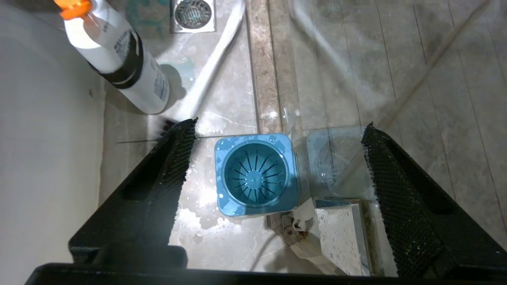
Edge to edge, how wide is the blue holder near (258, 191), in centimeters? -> Looks like 10.1 centimeters.
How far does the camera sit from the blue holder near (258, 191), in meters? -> Maybe 0.337 meters.
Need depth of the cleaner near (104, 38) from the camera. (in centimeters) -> Looks like 30.6 centimeters.
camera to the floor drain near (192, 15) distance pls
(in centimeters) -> Somewhere near 56.3 centimeters.
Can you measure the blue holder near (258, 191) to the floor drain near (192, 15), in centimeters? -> It's about 43.7 centimeters.
